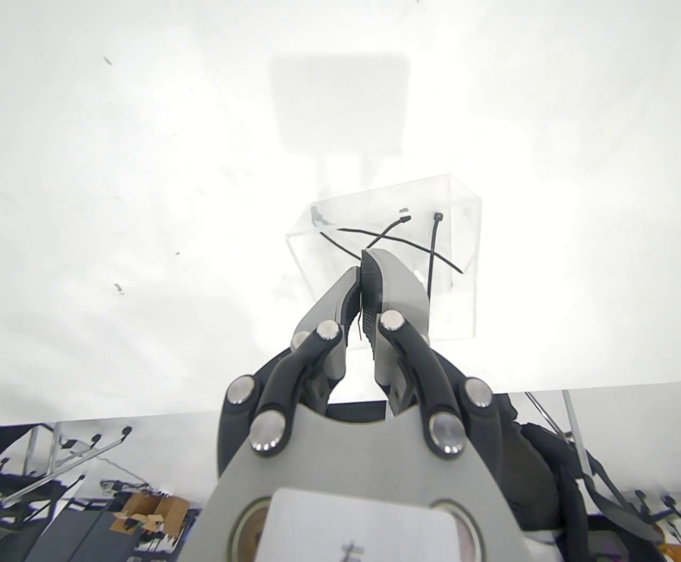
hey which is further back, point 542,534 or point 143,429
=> point 143,429
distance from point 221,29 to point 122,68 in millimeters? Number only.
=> 57
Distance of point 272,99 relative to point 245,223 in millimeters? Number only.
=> 78
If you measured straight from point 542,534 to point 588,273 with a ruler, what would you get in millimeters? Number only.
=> 996
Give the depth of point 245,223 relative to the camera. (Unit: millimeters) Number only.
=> 162
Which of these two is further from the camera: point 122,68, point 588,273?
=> point 588,273
